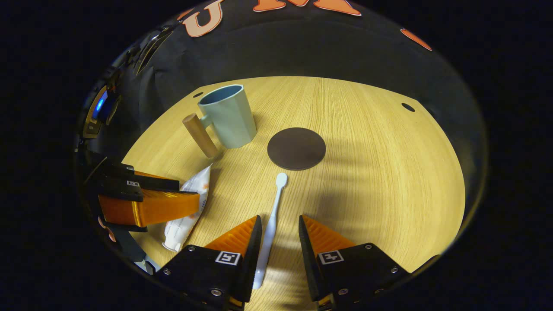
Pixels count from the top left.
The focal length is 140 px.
### How much further from the lens than the spot at pixel column 185, row 122 is the spot at pixel column 224, row 184, in millimeters? No need to be exact. Answer in JSON.
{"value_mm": 48}

### How much farther from the viewer is the spot at pixel column 356, row 65 than the spot at pixel column 198, row 160, in millimeters? No need to be exact. Answer in JSON.
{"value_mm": 95}

### How far is it from the spot at pixel column 356, row 65 over to the spot at pixel column 198, row 160, in millimeters? No need to be exact. Answer in JSON.
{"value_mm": 553}

### Check whether the spot at pixel column 252, row 257 lies at a greater depth than the spot at pixel column 223, row 184. Answer in JSON.
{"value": false}

